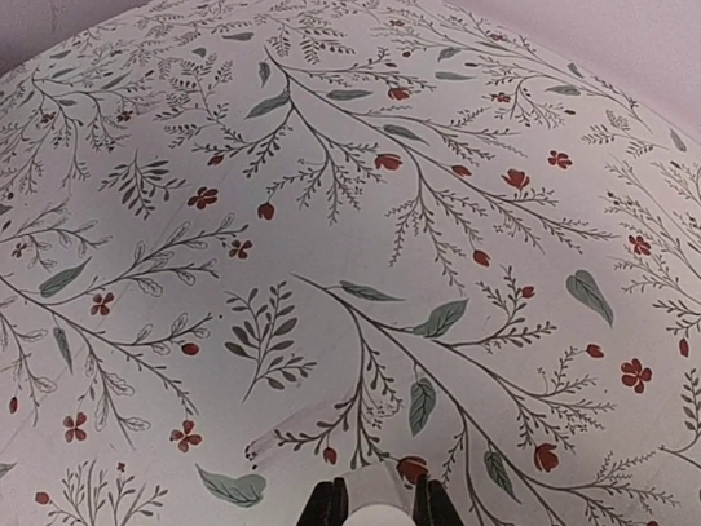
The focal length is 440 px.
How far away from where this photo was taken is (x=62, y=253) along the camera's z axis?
8.39 inches

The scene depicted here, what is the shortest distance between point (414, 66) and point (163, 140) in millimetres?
191

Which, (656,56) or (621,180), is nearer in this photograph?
(621,180)

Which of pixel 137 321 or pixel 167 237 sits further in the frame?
pixel 167 237

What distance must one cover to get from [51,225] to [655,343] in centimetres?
33.8

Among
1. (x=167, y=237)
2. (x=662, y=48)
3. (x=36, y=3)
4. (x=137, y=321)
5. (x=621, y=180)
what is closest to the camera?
(x=137, y=321)

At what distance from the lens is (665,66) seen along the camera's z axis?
11.07 inches

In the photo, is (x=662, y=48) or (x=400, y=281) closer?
(x=400, y=281)

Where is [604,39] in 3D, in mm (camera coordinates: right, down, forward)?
(225, -203, 314)

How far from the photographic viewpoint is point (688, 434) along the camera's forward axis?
14.5 centimetres

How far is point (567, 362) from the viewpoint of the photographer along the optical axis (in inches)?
6.70

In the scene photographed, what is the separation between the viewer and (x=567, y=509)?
5.28 inches

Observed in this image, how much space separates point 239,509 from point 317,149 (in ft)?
0.637

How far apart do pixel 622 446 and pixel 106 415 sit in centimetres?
21.7

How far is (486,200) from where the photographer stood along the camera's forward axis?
227mm

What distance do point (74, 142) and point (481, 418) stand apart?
0.319 m

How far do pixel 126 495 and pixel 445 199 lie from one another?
20.5 cm

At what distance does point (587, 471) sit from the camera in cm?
14.2

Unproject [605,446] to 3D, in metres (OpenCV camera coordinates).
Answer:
(0.103, 0.075, 0.147)

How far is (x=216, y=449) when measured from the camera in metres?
0.154

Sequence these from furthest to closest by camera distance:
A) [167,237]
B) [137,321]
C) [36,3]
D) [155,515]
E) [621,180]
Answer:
[36,3], [621,180], [167,237], [137,321], [155,515]

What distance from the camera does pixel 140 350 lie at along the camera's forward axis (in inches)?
7.05

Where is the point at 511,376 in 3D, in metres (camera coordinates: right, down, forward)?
(0.066, 0.047, 0.168)
